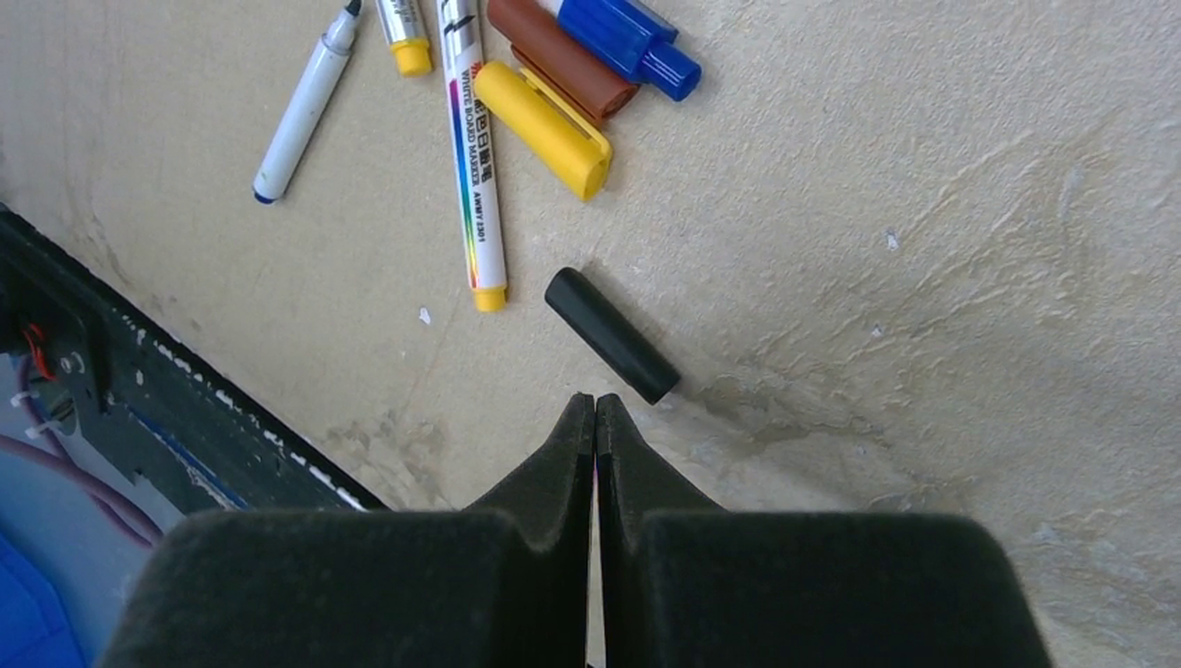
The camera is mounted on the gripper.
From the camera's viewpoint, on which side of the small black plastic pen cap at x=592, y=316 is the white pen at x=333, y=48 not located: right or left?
right

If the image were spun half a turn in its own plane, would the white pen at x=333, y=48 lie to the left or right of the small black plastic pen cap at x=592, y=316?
right

